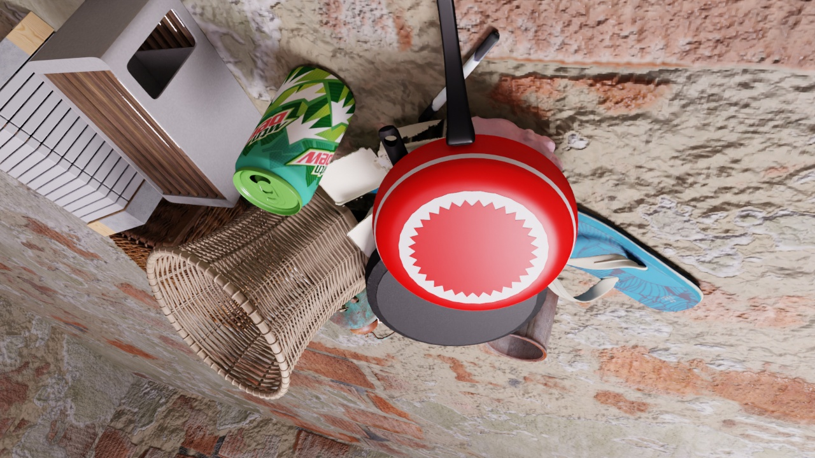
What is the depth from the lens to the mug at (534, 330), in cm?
85.1
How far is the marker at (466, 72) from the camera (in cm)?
56.5
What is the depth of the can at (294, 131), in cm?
61.4
